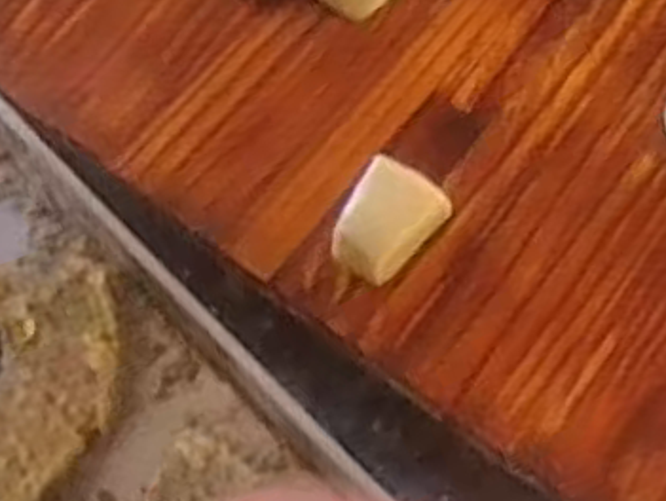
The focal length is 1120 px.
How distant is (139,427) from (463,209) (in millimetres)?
225

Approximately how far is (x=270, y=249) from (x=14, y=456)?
0.177 metres

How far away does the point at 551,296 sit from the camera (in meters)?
0.631

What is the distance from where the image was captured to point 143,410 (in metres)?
0.657

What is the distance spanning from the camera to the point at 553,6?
2.367ft

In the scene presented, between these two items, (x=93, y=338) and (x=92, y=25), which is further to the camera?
(x=92, y=25)

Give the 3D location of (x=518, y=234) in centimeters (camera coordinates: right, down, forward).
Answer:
(10.9, -0.9, 64.8)

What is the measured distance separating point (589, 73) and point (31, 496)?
1.351 feet

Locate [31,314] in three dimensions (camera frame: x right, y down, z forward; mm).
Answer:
(-165, 35, 625)

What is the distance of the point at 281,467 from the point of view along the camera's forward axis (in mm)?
621

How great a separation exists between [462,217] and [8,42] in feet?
1.013

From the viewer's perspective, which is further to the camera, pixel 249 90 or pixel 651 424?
pixel 249 90

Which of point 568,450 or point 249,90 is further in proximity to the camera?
point 249,90

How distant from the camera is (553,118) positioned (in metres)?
0.680

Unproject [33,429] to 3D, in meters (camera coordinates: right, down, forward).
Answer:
(-0.158, 0.094, 0.605)

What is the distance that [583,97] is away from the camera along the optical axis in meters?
0.689

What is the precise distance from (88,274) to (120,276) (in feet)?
0.133

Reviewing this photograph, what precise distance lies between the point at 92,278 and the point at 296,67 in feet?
0.614

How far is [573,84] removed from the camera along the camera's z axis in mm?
692

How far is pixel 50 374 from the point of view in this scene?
61.8cm

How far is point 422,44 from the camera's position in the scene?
712 mm
